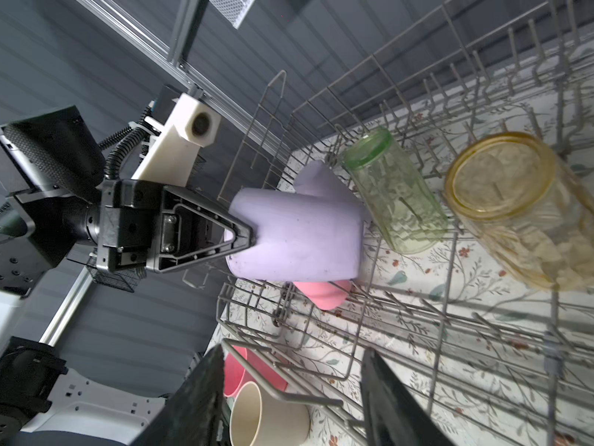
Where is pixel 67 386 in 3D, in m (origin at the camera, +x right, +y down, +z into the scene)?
(-0.357, 0.236, 0.387)

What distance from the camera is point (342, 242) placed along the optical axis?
0.596 feet

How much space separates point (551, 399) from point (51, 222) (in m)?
0.467

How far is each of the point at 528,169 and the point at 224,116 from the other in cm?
87.1

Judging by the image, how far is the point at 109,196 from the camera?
175 mm

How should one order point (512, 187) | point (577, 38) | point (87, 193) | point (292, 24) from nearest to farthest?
point (512, 187)
point (87, 193)
point (577, 38)
point (292, 24)

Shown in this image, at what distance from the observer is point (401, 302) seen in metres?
0.354

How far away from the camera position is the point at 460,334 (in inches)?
11.43

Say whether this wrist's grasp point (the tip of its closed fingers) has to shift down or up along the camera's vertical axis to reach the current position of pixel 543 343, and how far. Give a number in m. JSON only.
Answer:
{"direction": "down", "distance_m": 0.055}

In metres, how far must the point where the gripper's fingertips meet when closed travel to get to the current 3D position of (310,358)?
0.391

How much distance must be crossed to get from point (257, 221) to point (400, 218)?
18.6 cm

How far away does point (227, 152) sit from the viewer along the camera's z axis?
0.875 metres

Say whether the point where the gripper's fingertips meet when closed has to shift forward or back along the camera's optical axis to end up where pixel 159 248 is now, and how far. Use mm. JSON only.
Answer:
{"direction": "forward", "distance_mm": 96}

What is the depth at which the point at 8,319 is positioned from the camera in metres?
0.252

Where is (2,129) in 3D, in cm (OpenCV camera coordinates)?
(-21.5, -6.4, 17.8)

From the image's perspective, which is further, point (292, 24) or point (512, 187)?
point (292, 24)

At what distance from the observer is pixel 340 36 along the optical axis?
50.3cm

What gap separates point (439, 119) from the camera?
448 millimetres

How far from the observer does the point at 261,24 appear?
1.798 feet

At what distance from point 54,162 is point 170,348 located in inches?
29.01

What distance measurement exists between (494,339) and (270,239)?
261mm

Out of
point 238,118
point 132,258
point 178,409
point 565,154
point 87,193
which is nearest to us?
point 178,409

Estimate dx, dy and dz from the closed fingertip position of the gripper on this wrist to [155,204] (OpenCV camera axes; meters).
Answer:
(-0.109, -0.062, 0.095)

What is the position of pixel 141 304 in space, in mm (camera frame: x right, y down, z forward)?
(-457, 222, 732)

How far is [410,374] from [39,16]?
1.056m

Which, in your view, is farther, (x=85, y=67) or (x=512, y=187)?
(x=85, y=67)

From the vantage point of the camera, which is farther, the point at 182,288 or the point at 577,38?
the point at 182,288
